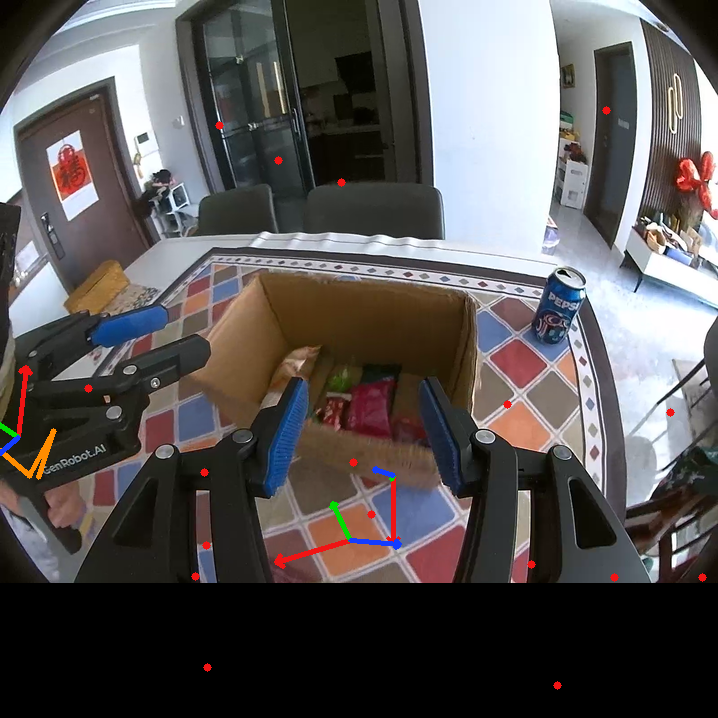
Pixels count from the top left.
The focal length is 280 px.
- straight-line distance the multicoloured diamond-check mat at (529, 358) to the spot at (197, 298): 66.2 centimeters
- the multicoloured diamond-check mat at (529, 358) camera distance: 34.3 centimeters
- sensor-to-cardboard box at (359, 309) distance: 28.6 centimeters
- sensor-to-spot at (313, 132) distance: 297.8 centimeters
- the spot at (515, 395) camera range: 30.5 centimeters
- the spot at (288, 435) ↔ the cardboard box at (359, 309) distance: 20.7 centimeters
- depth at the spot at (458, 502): 22.3 centimeters
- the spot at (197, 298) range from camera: 55.6 centimeters
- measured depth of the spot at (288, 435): 8.4 centimeters
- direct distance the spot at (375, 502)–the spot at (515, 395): 21.5 centimeters
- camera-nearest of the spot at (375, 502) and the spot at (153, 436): The spot at (375, 502)
